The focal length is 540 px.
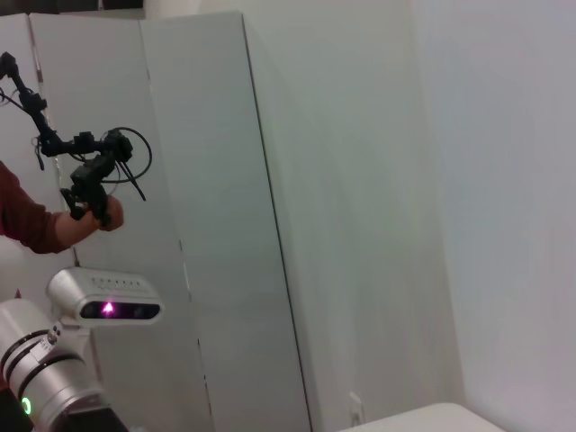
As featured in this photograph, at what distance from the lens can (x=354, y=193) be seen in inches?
53.98

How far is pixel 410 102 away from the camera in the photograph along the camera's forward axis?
3.540 feet

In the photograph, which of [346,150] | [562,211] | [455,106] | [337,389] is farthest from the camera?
[337,389]

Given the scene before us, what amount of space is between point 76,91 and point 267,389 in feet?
3.964

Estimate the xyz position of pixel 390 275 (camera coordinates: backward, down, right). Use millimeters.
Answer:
(-1275, 136, 225)

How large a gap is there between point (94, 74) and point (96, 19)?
18.2cm

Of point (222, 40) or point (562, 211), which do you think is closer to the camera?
point (562, 211)

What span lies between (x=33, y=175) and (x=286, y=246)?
832mm

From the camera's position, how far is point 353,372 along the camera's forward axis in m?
1.582

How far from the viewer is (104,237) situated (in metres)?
1.798

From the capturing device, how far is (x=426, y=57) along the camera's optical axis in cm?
71.2

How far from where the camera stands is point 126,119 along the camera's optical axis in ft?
5.974

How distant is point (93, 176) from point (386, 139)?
0.685m

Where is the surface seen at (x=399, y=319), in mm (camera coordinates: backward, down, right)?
(-1274, 237, 245)

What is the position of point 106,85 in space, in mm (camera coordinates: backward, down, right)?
(-1803, -436, -615)

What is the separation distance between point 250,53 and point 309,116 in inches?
19.75

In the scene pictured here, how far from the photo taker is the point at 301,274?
1831 mm

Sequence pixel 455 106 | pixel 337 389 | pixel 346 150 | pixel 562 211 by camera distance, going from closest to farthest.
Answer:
pixel 562 211 < pixel 455 106 < pixel 346 150 < pixel 337 389

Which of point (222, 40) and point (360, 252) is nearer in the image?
point (360, 252)

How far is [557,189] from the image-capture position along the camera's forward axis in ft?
1.793

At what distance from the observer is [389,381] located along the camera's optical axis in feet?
4.512

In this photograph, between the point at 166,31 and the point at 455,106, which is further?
the point at 166,31

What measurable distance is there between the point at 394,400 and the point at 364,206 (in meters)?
0.490
